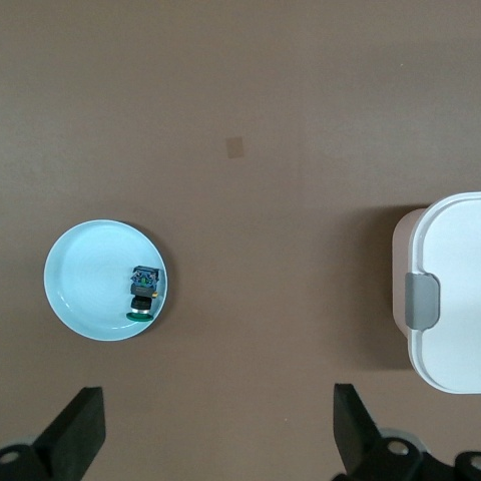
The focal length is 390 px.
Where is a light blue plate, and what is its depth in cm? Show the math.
Pixel: (92, 261)
Edges: (44, 280), (166, 280)
Span in the image = 166 - 44 = 122 px
Actual span: about 18.4 cm
Distance from the camera = focal length * actual span / span in the image = 390 * 18.4 / 122 = 58.8 cm
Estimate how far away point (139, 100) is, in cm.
55.9
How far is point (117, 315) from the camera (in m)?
0.595
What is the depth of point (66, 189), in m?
0.577
